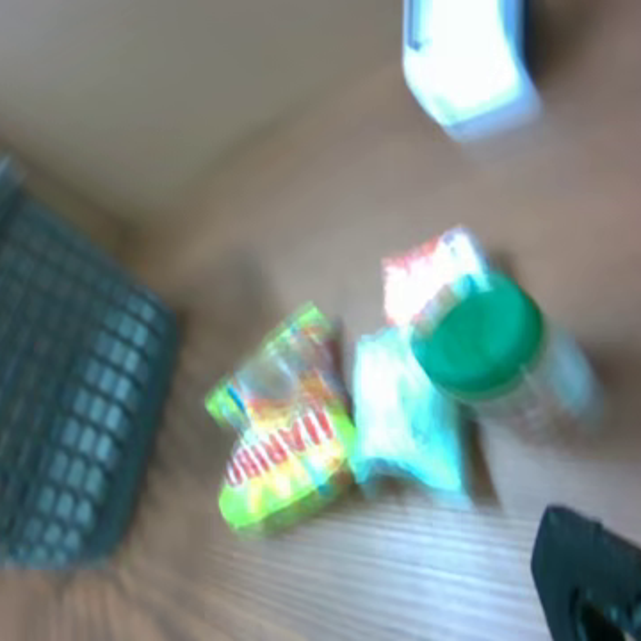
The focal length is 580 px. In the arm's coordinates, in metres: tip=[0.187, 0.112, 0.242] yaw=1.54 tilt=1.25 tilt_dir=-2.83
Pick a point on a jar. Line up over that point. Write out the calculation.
Jar: at (504, 362)
Going straight down, the gripper lands: right of the image
Offset right in the image ≈ -0.014 m
Offset up in the image ≈ 0.129 m
Image right, in the arm's axes = (cos(yaw), sin(yaw)) = (cos(1.54), sin(1.54)) = (0.031, 1.000)
Image up, in the arm's axes = (-sin(yaw), cos(yaw)) = (-1.000, 0.031)
Move = offset right × image right + offset up × image up = -0.014 × (0.031, 1.000) + 0.129 × (-1.000, 0.031) = (-0.129, -0.010) m
Goal = tip + move = (0.187, 0.112) + (-0.129, -0.010) = (0.058, 0.102) m
Distance to move = √((-0.129)² + (-0.010)²) = 0.129 m
Lined up before moving (within 0.02 m)? 0.129 ≥ 0.02, so no
